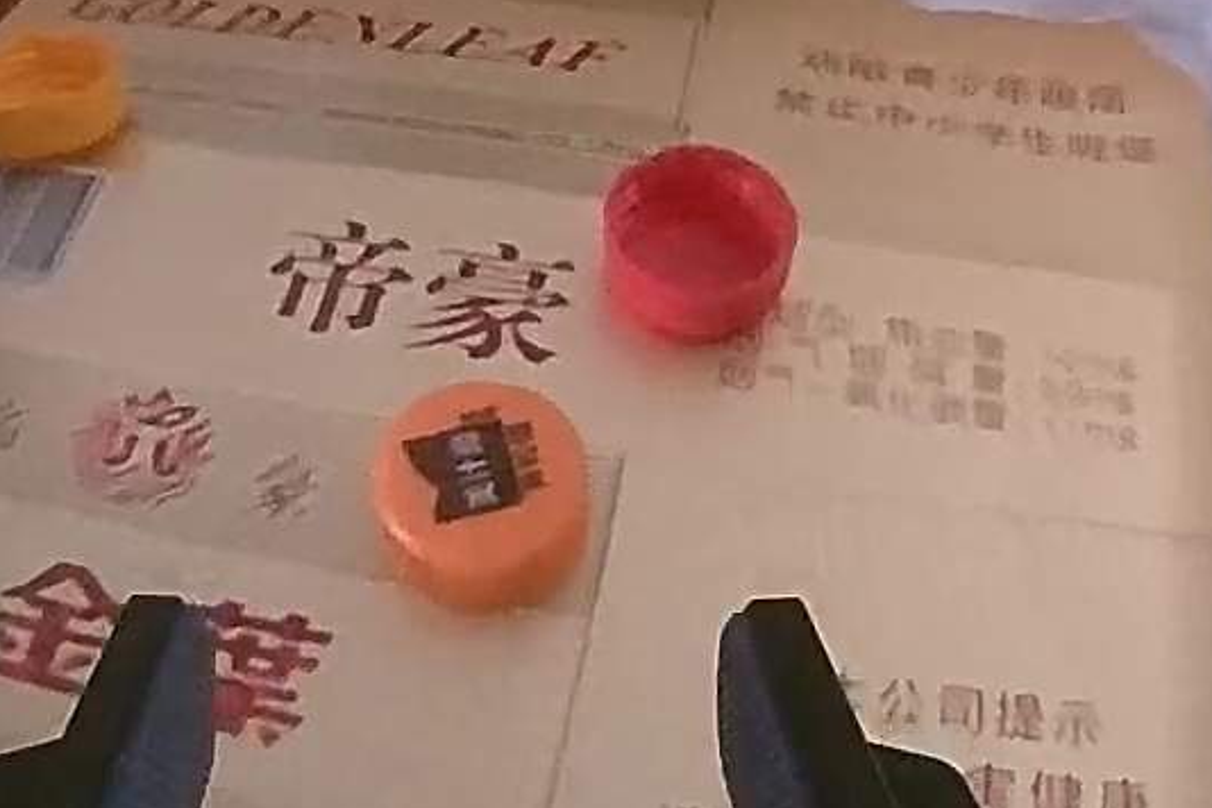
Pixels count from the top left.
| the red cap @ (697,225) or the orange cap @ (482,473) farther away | the red cap |
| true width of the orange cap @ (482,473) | 0.029 m |
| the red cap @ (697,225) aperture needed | 0.030 m |
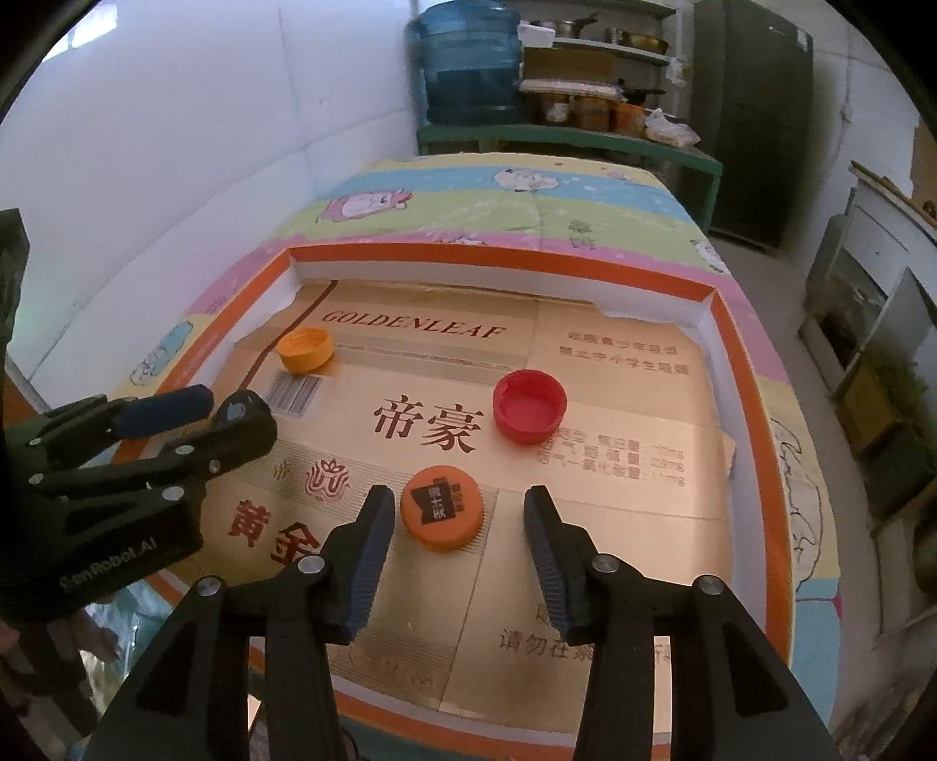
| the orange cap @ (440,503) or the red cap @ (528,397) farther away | the red cap |
